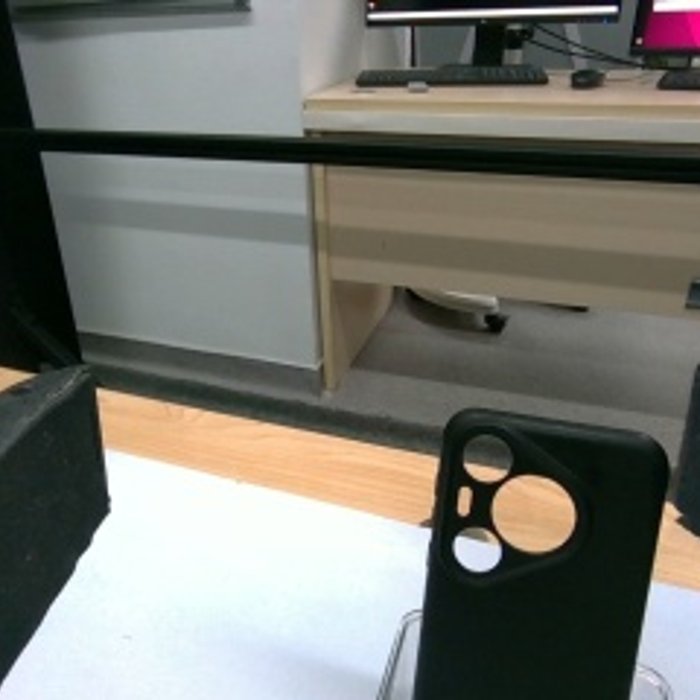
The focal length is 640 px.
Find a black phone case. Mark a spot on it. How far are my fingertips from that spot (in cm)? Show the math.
Where the fingertips would meet: pixel (383, 386), depth ≈ 11.2 cm
Black phone case: pixel (529, 622), depth ≈ 22.8 cm
Ahead = object depth − fingertip depth = 22.8 − 11.2 = 11.6 cm
Right of the fingertips ≈ 6.2 cm
Down from the fingertips ≈ 9.2 cm
Distance = √(ahead² + right² + down²) = √(11.6² + 6.2² + 9.2²) = 16.1 cm
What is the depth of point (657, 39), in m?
1.400
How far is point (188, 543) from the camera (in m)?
0.395
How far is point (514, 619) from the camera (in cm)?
23.0
